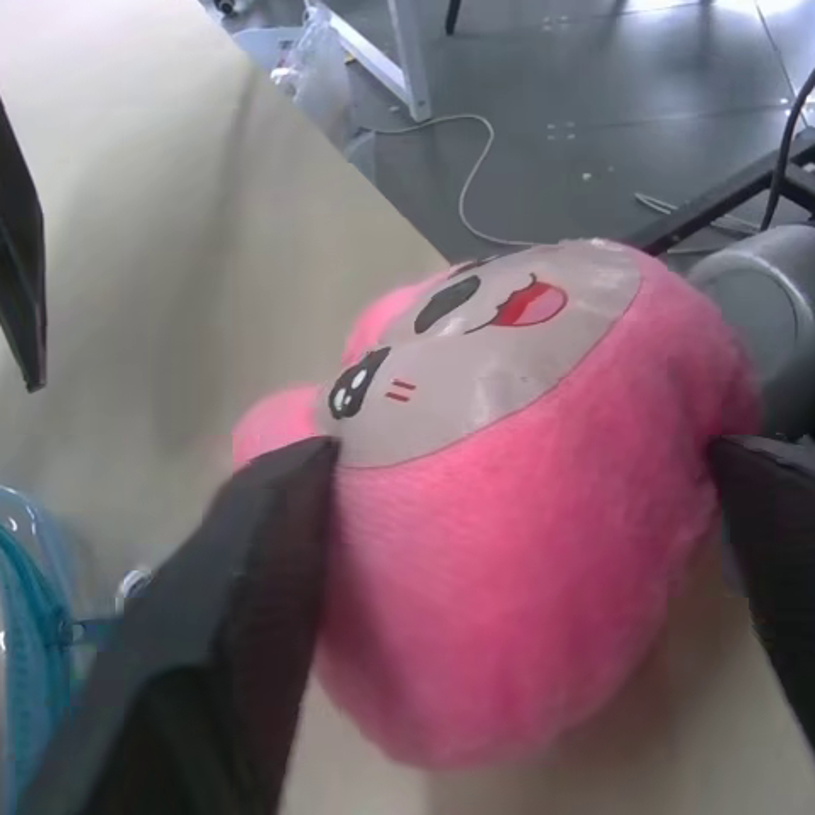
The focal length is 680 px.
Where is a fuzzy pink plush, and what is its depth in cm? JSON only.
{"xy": [515, 542], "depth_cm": 8.2}
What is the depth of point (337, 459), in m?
0.096
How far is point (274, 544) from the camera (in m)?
0.071
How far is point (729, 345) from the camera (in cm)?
10.3
